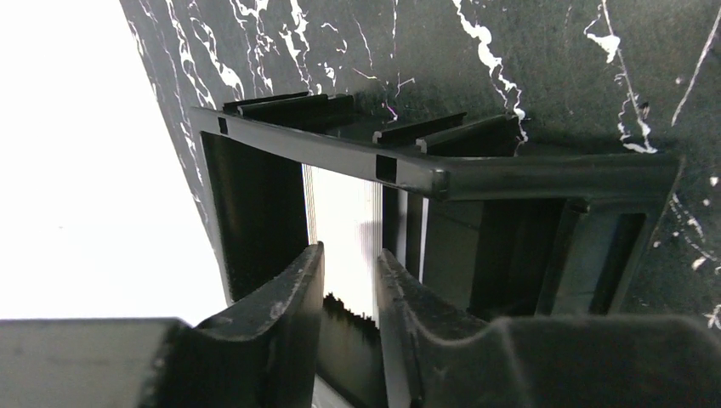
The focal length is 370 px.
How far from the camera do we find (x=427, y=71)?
0.167 m

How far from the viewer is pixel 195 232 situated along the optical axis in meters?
0.465

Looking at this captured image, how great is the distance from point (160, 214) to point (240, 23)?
27.9 cm

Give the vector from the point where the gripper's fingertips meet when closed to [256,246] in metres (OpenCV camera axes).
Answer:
(-0.054, 0.005, 0.063)

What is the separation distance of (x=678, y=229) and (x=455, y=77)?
0.098m

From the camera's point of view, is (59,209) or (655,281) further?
(59,209)

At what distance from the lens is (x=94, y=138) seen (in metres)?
0.406

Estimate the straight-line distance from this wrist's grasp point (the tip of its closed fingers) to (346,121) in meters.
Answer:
0.066

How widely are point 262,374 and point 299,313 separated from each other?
3.2 centimetres

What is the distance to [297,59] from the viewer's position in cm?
22.7

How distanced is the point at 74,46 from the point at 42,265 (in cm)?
23.8

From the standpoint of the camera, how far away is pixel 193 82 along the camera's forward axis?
0.338 m

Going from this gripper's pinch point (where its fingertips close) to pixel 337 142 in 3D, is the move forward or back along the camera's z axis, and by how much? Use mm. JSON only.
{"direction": "back", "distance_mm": 43}

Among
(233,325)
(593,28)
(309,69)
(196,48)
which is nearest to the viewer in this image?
(233,325)

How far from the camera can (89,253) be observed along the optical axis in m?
0.397

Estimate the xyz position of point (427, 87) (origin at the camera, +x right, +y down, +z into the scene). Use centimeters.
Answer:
(3.4, -5.6, 16.9)

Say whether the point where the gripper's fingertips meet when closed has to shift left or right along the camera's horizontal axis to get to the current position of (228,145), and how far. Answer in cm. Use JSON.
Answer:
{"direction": "left", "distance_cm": 6.0}

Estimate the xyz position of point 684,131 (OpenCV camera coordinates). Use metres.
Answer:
(0.102, -0.023, 0.112)

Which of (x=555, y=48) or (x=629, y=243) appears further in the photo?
(x=555, y=48)

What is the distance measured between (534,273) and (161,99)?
42.2 cm

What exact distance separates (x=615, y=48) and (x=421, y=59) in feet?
0.247

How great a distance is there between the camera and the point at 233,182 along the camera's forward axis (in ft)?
0.626

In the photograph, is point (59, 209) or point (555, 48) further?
point (59, 209)

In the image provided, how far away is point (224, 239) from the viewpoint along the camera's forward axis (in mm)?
198

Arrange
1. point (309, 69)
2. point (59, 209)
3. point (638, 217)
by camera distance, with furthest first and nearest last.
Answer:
1. point (59, 209)
2. point (309, 69)
3. point (638, 217)

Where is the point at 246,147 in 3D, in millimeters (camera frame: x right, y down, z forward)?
(-55, -31, 188)

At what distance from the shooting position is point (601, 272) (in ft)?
0.342
